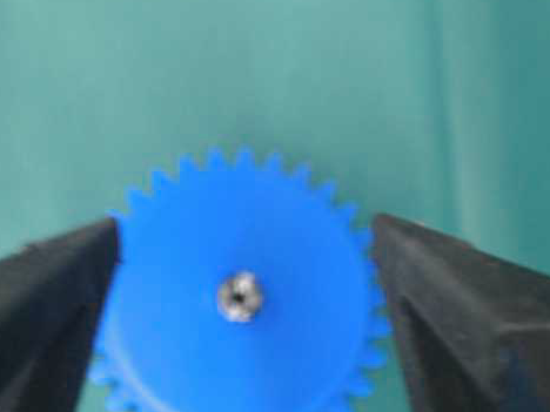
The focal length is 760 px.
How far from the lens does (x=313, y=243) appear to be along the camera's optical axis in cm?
21.1

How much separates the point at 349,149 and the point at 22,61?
10.3 cm

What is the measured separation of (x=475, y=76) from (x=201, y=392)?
12.9 centimetres

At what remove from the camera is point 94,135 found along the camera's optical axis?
22.8 cm

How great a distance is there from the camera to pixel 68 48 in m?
0.233

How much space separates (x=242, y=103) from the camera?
234mm

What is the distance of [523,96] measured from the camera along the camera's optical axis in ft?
0.795

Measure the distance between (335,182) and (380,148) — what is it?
18 millimetres

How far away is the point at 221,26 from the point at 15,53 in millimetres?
64

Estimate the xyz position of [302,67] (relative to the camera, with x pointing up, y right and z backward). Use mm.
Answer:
(43, 9, -238)

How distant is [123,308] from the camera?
204 millimetres

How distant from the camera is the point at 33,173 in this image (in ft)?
0.735

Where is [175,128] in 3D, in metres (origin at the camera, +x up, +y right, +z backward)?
(0.024, -0.030, -0.231)

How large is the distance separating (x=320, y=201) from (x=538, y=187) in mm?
72

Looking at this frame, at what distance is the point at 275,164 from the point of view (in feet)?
0.705

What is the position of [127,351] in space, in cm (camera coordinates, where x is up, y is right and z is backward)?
(-3.9, -3.9, -20.3)

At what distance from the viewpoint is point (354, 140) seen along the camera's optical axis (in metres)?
0.235

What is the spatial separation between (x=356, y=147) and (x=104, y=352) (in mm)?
96
